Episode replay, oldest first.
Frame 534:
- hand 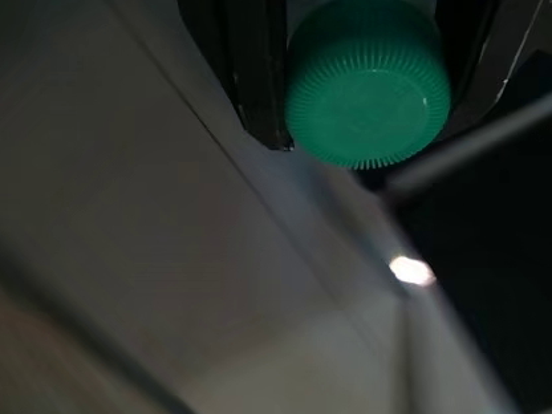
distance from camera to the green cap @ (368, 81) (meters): 0.074
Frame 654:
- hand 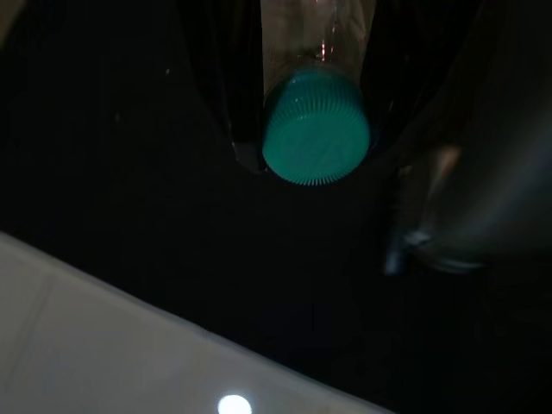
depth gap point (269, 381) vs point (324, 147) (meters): 0.454
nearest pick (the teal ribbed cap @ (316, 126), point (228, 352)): teal ribbed cap @ (316, 126)
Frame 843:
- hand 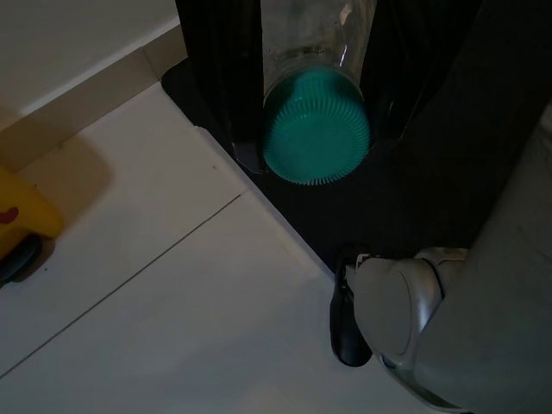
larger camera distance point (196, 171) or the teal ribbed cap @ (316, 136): point (196, 171)
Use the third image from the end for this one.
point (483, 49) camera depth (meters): 0.072
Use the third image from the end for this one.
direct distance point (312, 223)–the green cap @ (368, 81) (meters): 0.804
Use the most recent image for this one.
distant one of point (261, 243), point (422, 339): point (261, 243)
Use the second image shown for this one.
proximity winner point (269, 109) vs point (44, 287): point (269, 109)
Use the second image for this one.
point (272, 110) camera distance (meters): 0.084
